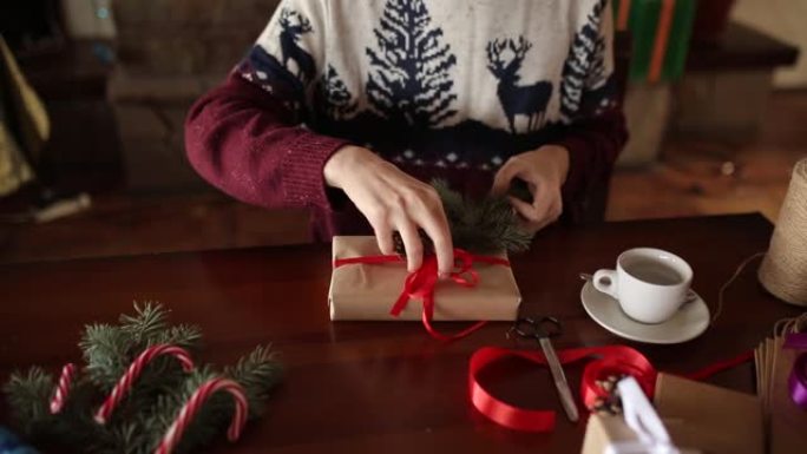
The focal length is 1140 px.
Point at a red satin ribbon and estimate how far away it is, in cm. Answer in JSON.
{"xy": [589, 379], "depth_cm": 110.1}
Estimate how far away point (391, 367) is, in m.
1.136
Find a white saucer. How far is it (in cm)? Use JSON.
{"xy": [645, 331], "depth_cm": 119.1}
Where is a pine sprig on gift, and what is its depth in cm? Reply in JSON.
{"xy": [476, 224], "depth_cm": 126.7}
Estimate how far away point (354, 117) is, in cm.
152.3
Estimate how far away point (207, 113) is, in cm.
136.9
